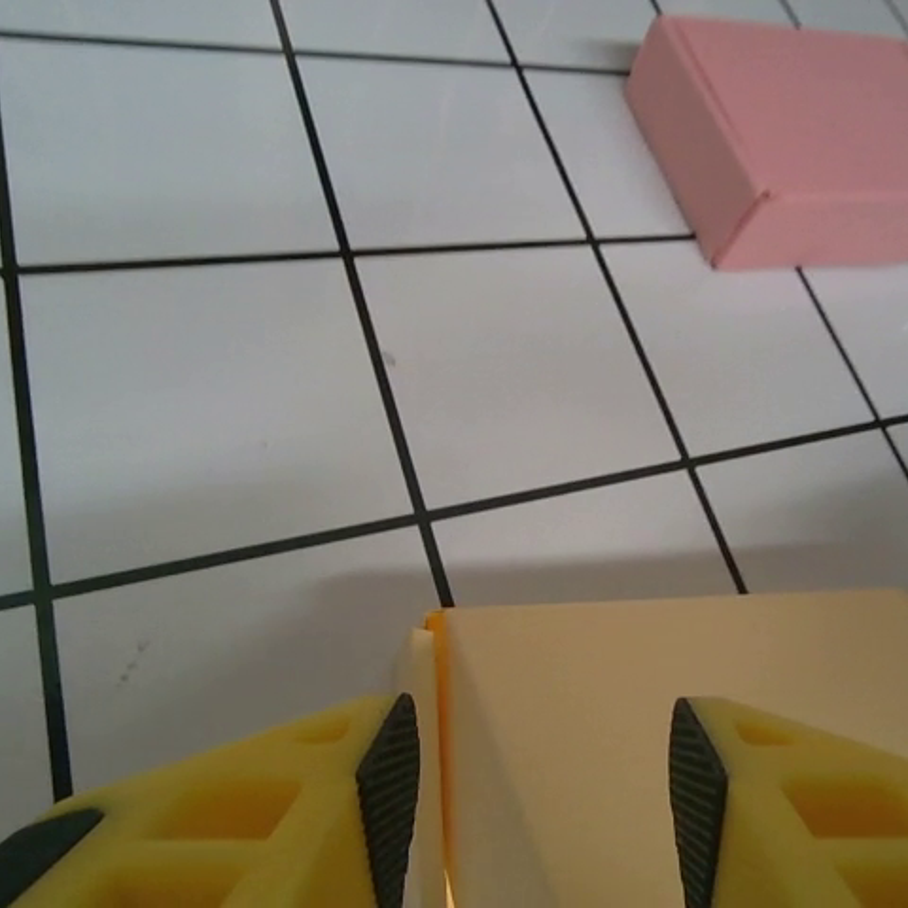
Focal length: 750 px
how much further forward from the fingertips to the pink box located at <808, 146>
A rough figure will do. Looking down the gripper's axis, the fingertips are behind the pink box located at <808, 146> by 0.26 m.
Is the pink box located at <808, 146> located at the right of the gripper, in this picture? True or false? True.
